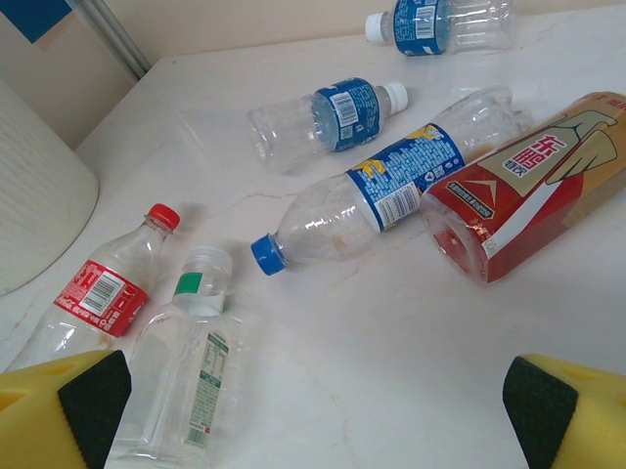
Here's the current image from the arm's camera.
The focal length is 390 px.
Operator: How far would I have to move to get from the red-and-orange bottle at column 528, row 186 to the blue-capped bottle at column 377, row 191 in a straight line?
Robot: 97 millimeters
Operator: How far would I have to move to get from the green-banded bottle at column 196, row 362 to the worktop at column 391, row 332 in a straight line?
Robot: 135 millimeters
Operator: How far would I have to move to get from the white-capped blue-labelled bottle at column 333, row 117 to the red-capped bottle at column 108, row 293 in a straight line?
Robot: 249 millimeters
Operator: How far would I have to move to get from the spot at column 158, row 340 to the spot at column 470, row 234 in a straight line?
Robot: 219 millimeters
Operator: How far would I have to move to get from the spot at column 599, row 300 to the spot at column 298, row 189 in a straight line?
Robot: 259 millimeters
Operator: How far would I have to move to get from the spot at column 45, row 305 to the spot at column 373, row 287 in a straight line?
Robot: 365 millimeters
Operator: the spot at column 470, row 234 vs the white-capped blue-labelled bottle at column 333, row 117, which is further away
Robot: the white-capped blue-labelled bottle at column 333, row 117
